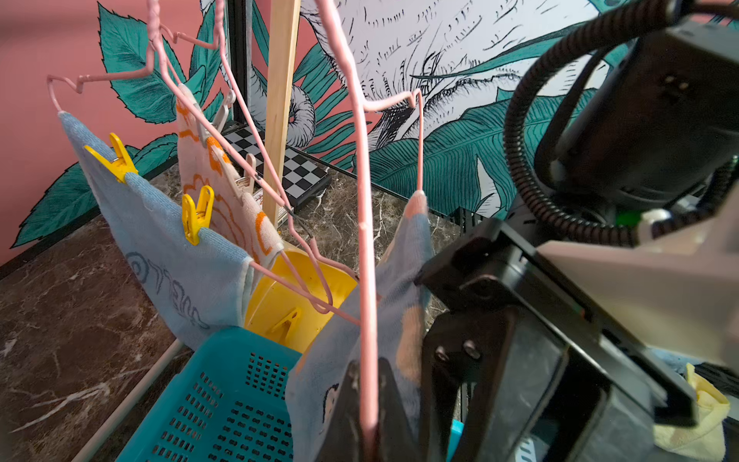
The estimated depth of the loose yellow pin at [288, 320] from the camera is 43.2 centimeters.
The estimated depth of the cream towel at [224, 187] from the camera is 29.0 centimeters.
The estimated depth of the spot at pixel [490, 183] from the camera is 73.6 centimeters.
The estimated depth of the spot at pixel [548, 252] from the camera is 10.2 centimeters.
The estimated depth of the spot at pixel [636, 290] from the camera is 8.2 centimeters.
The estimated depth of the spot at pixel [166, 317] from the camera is 33.7 centimeters.
